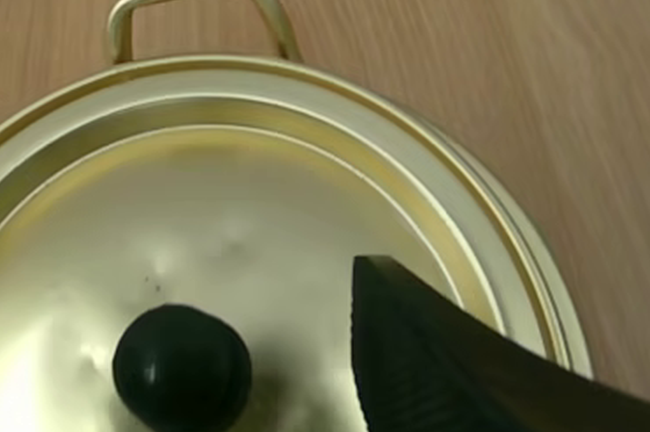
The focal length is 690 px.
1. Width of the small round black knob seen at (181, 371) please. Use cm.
3.0 centimeters
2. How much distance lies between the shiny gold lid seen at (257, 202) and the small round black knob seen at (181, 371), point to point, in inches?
About 2.0 inches, straight-line.
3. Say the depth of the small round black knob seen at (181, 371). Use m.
The camera is 0.136 meters from the small round black knob seen at (181, 371).
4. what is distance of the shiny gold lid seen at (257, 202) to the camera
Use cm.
About 17.6 centimeters from the camera.
